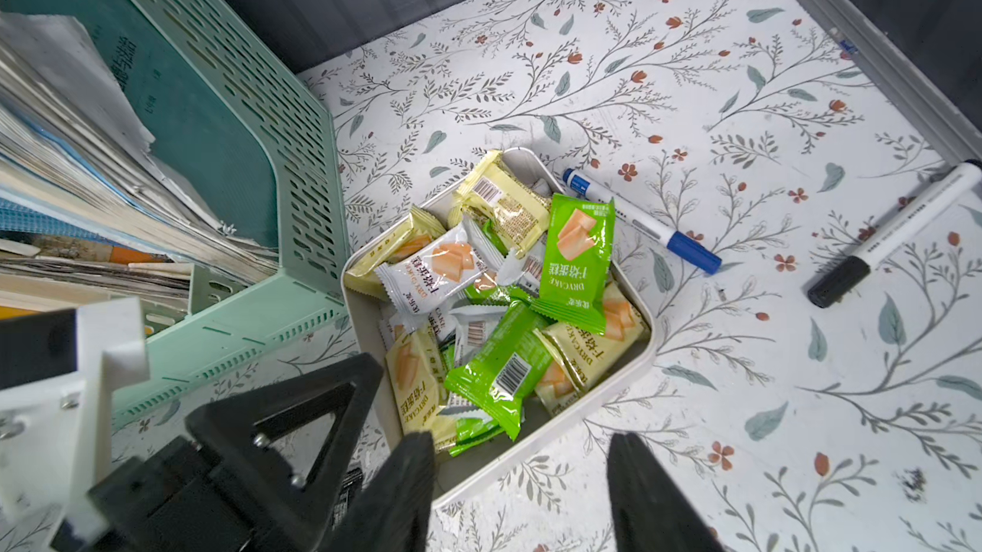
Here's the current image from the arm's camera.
To place a cup beside the blue marker at 697,252 on the side away from the black marker at 929,205, should it go left or right of the blue marker at 697,252 in the image? Left.
Swiping the blue marker at 697,252 toward the gripper: right or left, from the camera's view? Left.
Which horizontal direction in the camera image points from the green packet at 578,247 toward the black marker at 929,205: left or right? Right.
